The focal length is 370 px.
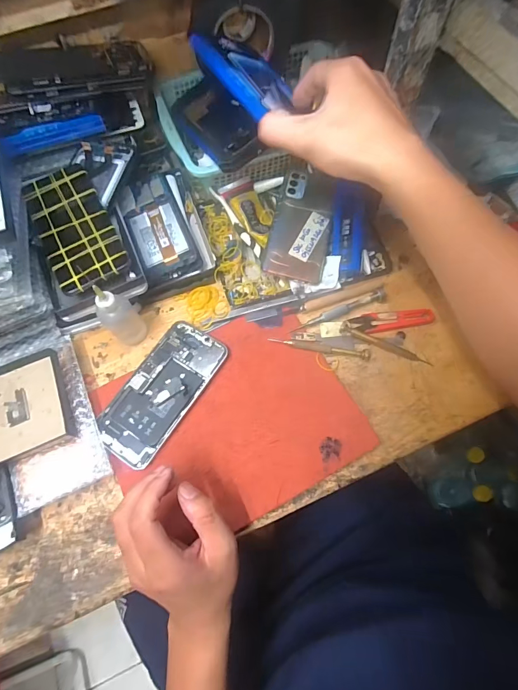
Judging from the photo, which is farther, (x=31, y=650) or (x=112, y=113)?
(x=31, y=650)

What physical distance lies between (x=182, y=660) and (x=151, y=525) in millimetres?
134

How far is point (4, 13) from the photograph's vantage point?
35.2 cm

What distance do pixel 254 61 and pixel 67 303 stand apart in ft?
1.044

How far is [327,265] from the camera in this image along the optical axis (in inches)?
17.17

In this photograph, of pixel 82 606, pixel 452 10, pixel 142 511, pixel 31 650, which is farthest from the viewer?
pixel 31 650

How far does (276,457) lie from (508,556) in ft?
2.250

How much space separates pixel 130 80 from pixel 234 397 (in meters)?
0.383

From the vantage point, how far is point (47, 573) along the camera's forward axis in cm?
34.8

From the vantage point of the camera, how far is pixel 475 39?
0.299 m

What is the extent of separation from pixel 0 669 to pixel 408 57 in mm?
1322

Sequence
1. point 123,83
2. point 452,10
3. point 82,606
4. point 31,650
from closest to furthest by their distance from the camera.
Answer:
1. point 452,10
2. point 82,606
3. point 123,83
4. point 31,650

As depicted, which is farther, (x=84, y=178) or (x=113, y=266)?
(x=84, y=178)

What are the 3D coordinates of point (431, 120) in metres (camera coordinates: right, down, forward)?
(0.303, -0.395, 0.644)

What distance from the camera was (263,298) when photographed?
1.463 feet

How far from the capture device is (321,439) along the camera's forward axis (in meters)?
0.383

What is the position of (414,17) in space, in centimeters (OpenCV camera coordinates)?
(12.9, -27.3, 30.5)

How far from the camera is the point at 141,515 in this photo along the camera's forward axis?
0.894 ft

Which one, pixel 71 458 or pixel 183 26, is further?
pixel 183 26

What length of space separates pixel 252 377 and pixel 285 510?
14.0cm

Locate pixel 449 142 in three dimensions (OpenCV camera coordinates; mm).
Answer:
(342, -364, 659)

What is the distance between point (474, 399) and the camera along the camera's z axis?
0.392 m

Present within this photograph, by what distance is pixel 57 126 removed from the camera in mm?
425
